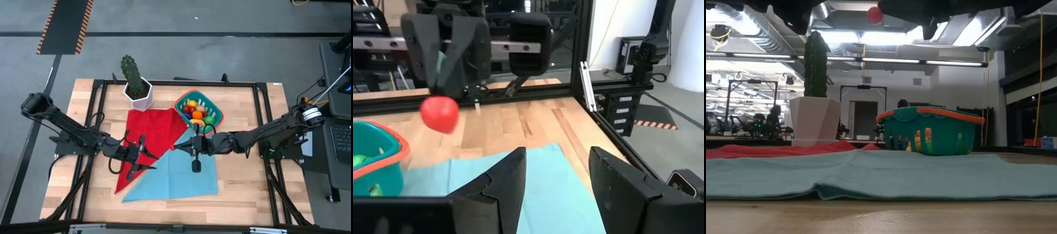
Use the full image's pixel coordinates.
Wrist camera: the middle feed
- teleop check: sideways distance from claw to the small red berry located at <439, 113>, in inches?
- Left 3.0 inches.
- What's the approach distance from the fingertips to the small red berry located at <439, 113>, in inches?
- 1.5 inches.
